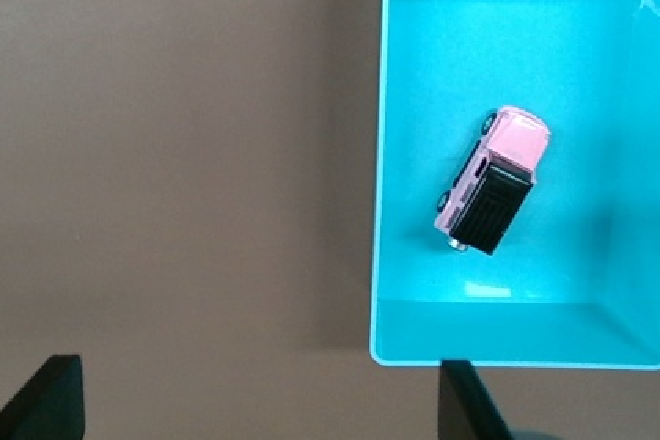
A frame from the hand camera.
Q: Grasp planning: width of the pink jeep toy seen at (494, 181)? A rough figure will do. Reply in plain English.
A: Close to 54mm.
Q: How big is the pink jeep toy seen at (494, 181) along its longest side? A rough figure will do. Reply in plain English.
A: Roughly 129mm.
